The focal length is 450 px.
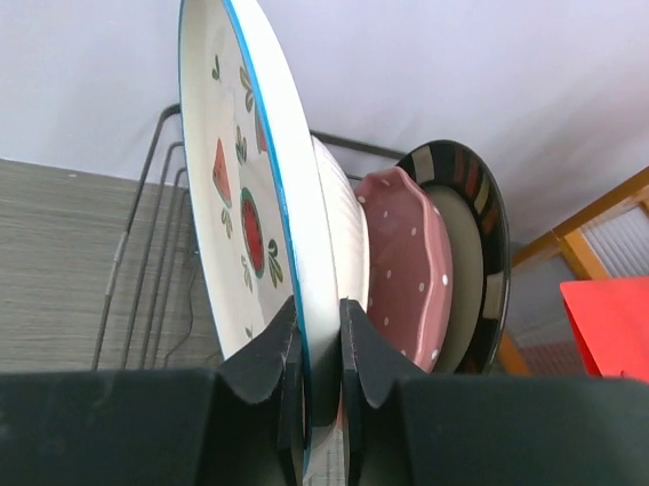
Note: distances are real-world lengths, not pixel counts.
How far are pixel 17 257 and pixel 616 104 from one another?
0.505 meters

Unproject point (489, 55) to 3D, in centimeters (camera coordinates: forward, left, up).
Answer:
(31.2, -11.5, 13.1)

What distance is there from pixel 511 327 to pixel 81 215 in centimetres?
45.2

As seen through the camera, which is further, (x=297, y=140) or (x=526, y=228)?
(x=526, y=228)

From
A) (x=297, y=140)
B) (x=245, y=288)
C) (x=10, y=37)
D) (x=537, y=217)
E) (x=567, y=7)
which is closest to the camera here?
(x=297, y=140)

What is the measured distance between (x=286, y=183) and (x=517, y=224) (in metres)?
0.481

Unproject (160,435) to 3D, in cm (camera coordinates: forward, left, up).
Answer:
(3.2, 1.2, -1.4)

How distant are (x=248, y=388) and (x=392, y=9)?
275 millimetres

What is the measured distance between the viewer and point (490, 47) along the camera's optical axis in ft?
1.003

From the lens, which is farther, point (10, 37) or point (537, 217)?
point (537, 217)

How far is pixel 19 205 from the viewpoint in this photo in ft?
1.286

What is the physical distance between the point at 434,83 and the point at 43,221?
0.347m

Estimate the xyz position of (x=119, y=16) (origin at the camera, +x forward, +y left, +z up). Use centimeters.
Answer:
(28.6, 12.9, 14.3)

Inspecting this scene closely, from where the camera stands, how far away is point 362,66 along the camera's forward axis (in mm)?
322

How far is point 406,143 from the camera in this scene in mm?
398

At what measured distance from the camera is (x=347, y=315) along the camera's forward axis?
0.123 meters

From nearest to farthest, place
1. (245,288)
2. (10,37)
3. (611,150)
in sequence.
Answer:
(245,288)
(10,37)
(611,150)

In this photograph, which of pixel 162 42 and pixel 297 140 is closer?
pixel 297 140

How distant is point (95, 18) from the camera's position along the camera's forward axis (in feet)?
0.944

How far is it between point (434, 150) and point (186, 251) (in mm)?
240

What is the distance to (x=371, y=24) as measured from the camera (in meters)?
0.291

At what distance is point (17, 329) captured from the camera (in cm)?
34.8

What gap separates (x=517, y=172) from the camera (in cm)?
43.7
